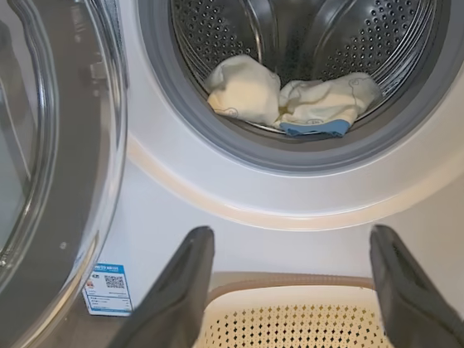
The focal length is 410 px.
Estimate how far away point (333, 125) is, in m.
0.533
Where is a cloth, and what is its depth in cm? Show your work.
Pixel: (239, 84)
Edges: (237, 117), (252, 58)
Apparent size = √((252 − 237)² + (117 − 58)²) = 61 px
Real size ≈ 7.8 cm
Depth = focal length × real size ÷ apparent size = 410 × 7.8 ÷ 61 = 52.4 cm
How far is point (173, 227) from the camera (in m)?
0.538
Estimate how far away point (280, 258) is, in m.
0.571
